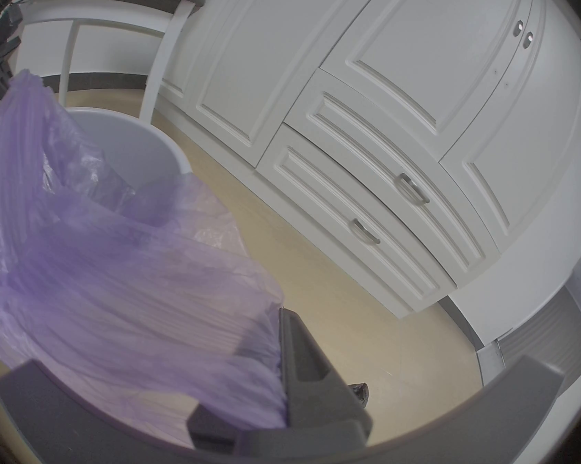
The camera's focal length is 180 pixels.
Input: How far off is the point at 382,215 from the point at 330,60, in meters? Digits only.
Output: 0.447
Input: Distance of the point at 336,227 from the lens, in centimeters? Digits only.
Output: 55.7
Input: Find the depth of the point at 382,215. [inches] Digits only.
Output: 19.1
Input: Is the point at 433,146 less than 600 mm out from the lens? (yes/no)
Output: Yes.
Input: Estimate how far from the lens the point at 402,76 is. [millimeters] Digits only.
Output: 306
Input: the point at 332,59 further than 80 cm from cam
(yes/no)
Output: No.
